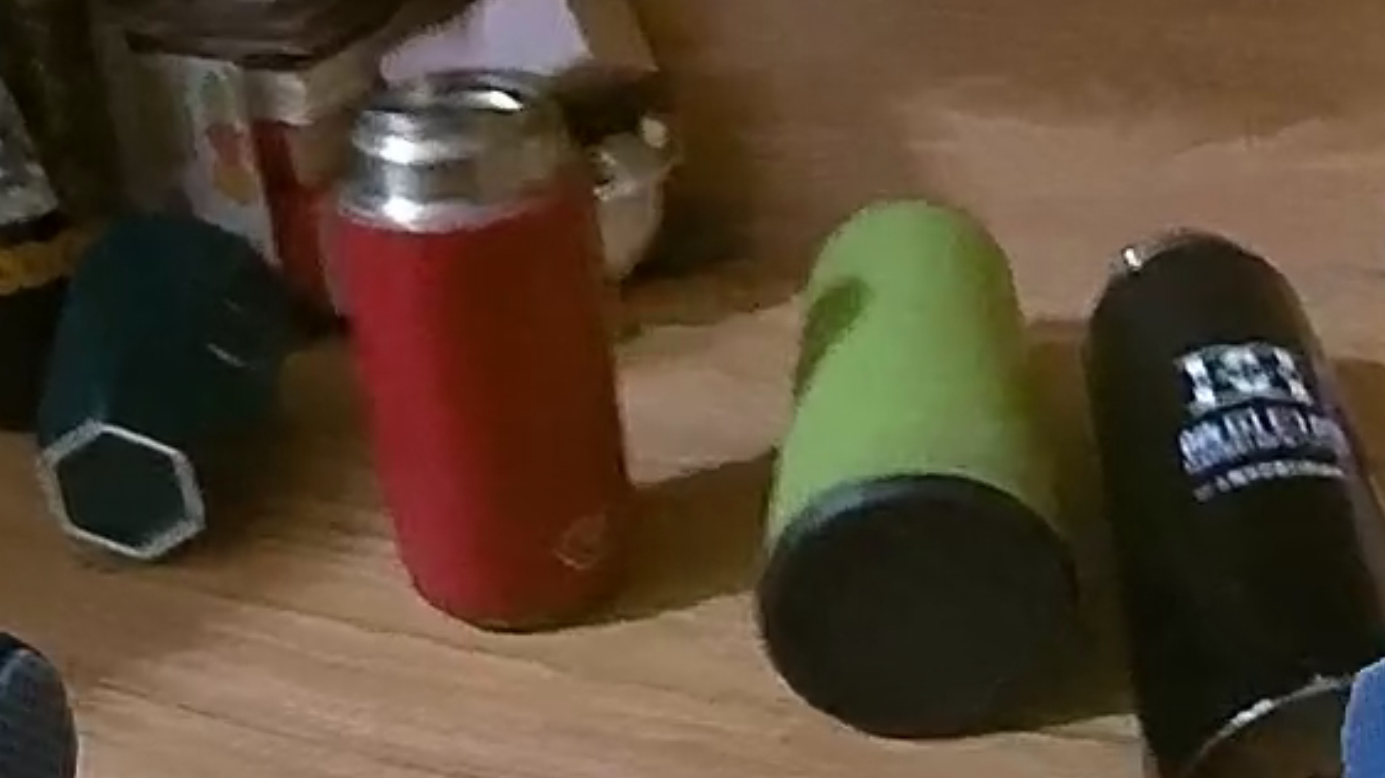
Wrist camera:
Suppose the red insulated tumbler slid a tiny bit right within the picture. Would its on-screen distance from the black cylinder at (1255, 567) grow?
no
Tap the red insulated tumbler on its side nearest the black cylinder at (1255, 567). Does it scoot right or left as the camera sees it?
left
